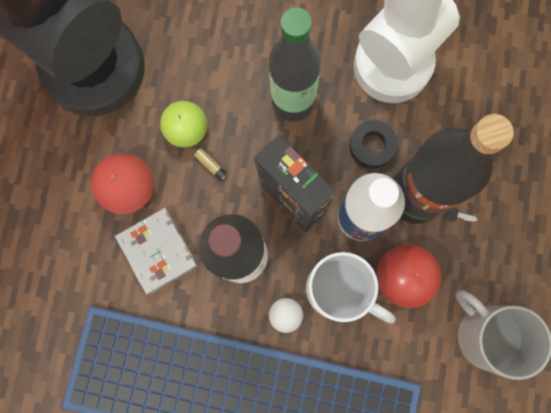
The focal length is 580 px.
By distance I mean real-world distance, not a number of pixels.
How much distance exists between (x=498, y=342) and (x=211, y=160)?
0.440m

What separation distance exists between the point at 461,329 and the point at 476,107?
0.300 meters

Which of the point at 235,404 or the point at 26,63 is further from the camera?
the point at 26,63

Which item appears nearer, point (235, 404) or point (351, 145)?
point (235, 404)

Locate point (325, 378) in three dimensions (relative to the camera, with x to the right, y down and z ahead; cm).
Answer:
(6.3, 21.5, 72.7)

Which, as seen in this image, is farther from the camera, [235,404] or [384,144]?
[384,144]

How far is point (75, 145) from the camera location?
79.9cm

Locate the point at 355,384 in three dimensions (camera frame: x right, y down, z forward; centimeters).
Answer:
(9.9, 22.2, 72.6)

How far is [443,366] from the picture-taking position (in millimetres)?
743

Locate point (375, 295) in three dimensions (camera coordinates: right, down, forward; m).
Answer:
(0.115, 0.102, 0.665)

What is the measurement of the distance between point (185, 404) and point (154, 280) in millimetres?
159

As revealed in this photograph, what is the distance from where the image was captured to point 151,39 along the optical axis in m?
0.821

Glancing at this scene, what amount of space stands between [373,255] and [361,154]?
134 millimetres

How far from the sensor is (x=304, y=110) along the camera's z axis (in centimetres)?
76.2

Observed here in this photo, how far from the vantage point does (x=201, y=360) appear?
0.734 metres

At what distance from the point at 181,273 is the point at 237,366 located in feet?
0.450

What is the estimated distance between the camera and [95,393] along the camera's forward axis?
0.732 metres

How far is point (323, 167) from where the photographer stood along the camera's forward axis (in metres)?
0.787

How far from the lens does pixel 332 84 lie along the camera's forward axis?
80.6cm

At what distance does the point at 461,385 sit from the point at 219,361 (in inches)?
12.14

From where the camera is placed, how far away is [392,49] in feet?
2.184
